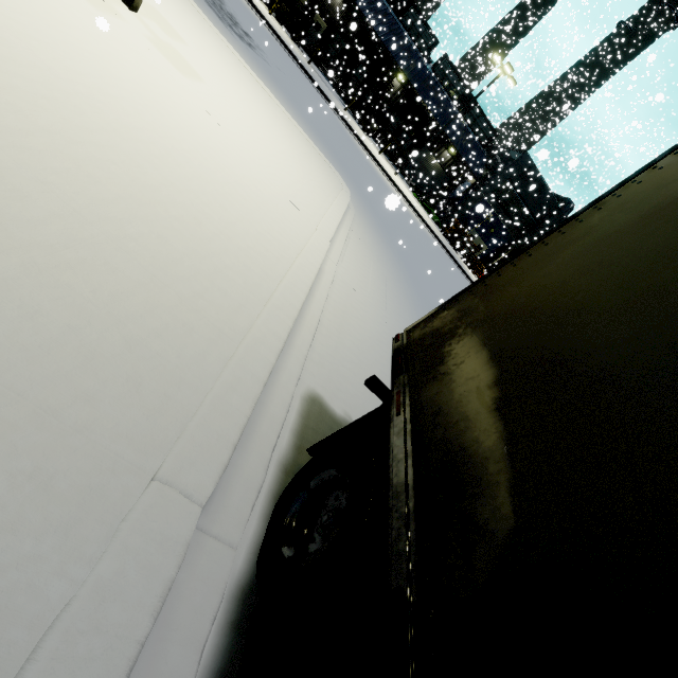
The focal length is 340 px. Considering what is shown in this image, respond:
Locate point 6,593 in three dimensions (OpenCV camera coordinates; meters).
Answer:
(-1.21, 0.93, 1.23)

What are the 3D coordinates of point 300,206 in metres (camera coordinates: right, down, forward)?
(-0.69, -2.37, 6.05)

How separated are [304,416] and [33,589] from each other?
2275 millimetres

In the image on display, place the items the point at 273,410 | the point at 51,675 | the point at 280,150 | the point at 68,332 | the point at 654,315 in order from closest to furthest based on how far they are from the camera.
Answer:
1. the point at 51,675
2. the point at 654,315
3. the point at 68,332
4. the point at 273,410
5. the point at 280,150

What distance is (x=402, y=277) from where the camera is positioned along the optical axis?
10211 millimetres

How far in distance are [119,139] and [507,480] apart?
13.5 ft

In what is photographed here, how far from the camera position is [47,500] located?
1444 mm

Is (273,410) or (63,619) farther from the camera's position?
(273,410)

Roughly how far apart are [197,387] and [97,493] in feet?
2.77

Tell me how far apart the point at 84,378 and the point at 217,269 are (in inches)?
65.3

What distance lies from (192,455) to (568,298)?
233 cm

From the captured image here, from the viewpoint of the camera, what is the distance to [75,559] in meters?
1.41

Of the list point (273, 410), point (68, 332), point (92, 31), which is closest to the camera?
point (68, 332)

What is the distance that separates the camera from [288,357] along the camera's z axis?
3.59 m

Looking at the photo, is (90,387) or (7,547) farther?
(90,387)

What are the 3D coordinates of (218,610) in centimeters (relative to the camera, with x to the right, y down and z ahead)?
(-67, 152, 189)

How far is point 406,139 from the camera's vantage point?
130 feet

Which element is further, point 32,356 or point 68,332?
point 68,332

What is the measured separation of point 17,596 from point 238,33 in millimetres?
16779

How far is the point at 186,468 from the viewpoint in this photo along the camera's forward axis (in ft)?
6.32

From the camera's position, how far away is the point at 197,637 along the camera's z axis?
174cm

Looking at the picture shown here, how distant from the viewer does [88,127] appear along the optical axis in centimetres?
297

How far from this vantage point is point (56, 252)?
2100 millimetres
